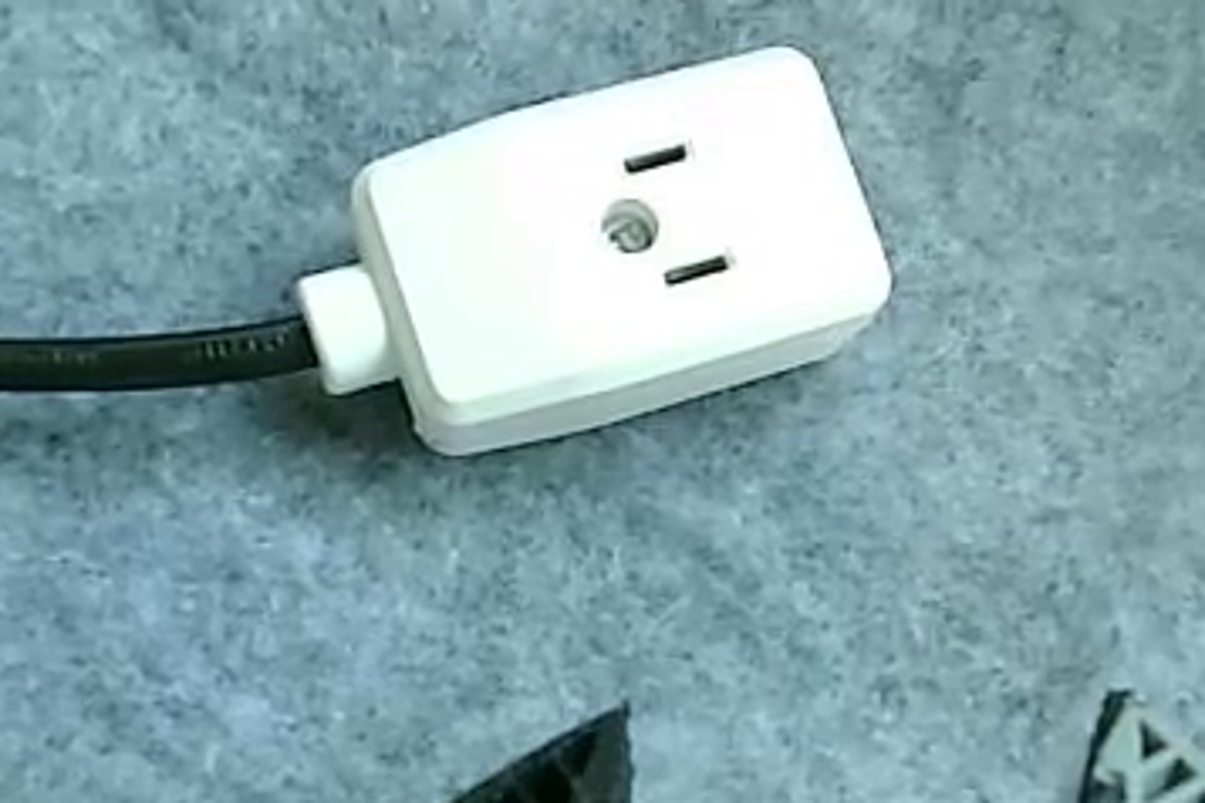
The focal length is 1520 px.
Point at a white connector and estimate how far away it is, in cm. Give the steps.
Position in the image: (595, 258)
Edges: (316, 340), (857, 179)
Size in pixels = sqrt((857 - 316)**2 + (340 - 179)**2) = 564 px
True size ~ 5.7 cm
Distance = focal length * true size / size in pixels = 1520 * 5.7 / 564 = 15.4 cm
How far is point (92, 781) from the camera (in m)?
0.149
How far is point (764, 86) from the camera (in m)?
0.157
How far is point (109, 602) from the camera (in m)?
0.152
